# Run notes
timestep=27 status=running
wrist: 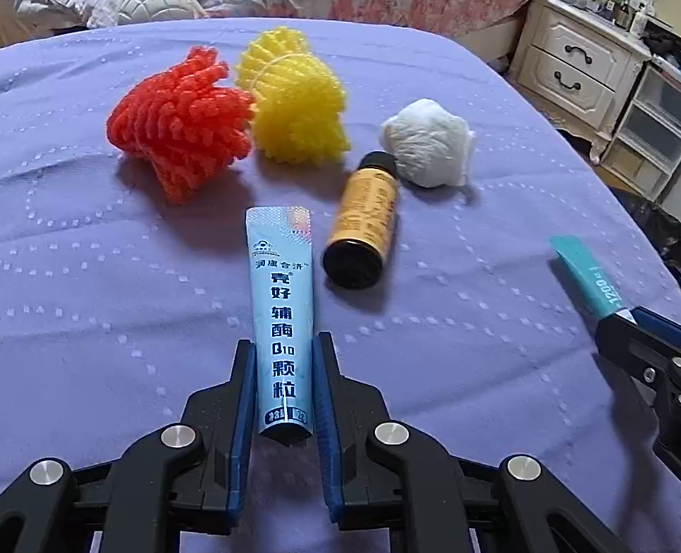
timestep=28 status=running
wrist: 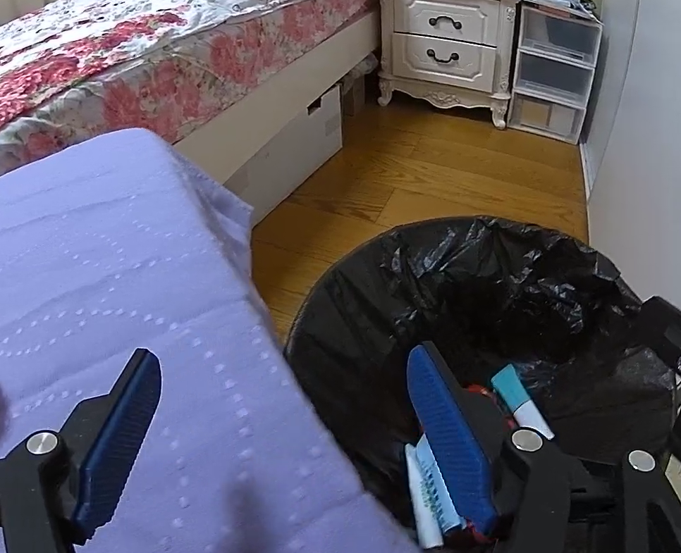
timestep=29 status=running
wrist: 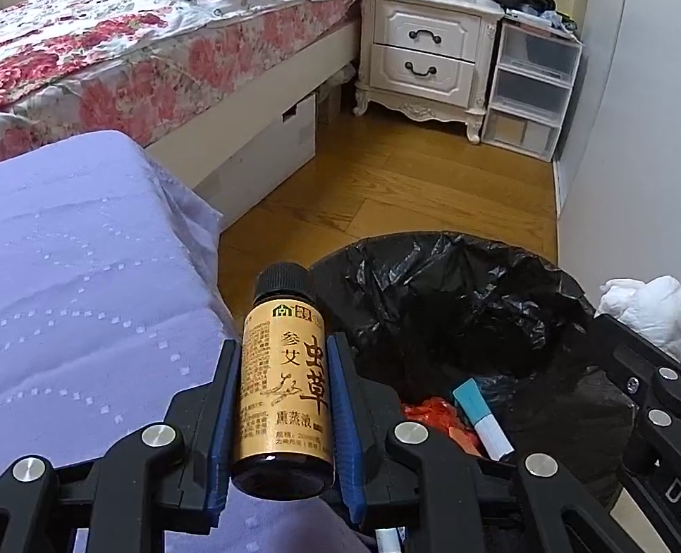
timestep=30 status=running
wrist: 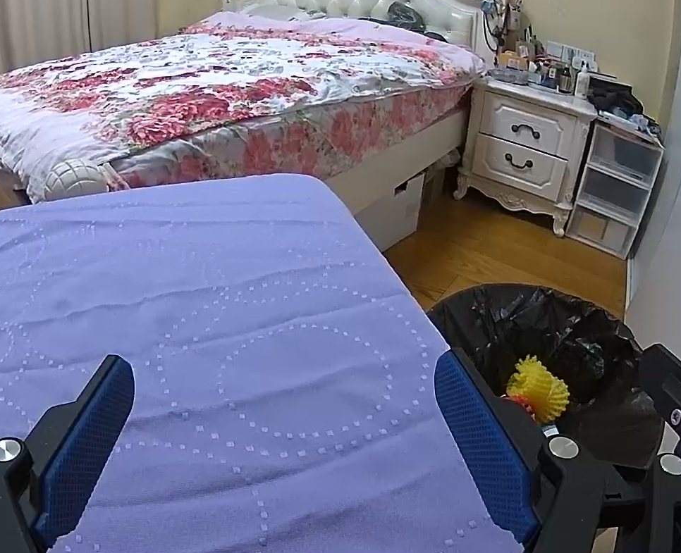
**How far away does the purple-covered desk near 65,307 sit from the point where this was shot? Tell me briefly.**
10.9 inches.

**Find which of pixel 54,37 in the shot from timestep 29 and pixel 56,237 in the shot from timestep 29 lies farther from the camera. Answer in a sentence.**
My answer is pixel 54,37 in the shot from timestep 29.

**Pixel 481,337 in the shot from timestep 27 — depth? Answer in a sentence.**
It's about 6.4 inches away.

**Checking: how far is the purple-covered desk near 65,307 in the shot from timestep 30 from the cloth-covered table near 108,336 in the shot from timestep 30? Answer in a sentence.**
It's about 2.2 inches.

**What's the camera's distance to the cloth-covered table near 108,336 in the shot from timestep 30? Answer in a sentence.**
I'd say 10.2 inches.

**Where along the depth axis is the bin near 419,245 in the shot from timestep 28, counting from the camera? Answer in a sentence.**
That's 13.1 inches.

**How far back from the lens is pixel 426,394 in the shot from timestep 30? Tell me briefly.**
Somewhere near 9.6 inches.

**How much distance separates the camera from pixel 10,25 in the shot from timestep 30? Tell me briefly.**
Looks like 67.4 inches.

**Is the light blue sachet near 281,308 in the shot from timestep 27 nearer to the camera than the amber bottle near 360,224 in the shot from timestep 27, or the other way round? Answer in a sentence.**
Pretty sure it's the light blue sachet.

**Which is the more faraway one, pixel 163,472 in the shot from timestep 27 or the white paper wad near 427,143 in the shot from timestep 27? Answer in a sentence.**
The white paper wad near 427,143 in the shot from timestep 27 lies farther out.

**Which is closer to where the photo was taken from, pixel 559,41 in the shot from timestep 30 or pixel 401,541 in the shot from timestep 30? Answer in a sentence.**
The closer one is pixel 401,541 in the shot from timestep 30.

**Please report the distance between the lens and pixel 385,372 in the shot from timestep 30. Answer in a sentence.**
It's about 10.1 inches away.

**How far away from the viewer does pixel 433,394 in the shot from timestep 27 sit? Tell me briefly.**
Roughly 5.7 inches.

